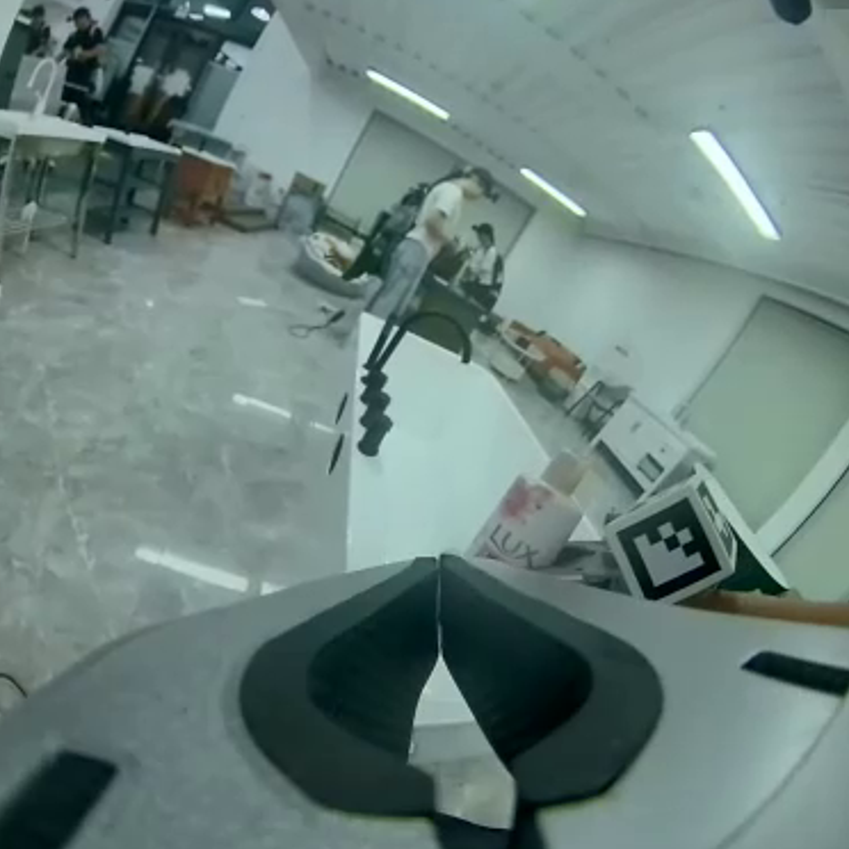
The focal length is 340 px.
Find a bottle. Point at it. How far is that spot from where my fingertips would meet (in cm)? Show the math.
Where the fingertips would meet: at (447, 547), depth ≈ 11.0 cm
Bottle: at (535, 519), depth ≈ 26.3 cm
Ahead = object depth - fingertip depth = 26.3 - 11.0 = 15.3 cm
Right of the fingertips ≈ 8.2 cm
Down from the fingertips ≈ 5.2 cm
Straight-line distance = √(ahead² + right² + down²) = √(15.3² + 8.2² + 5.2²) = 18.1 cm
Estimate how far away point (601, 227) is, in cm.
497.9
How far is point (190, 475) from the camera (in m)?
1.029
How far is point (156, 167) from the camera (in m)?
2.374
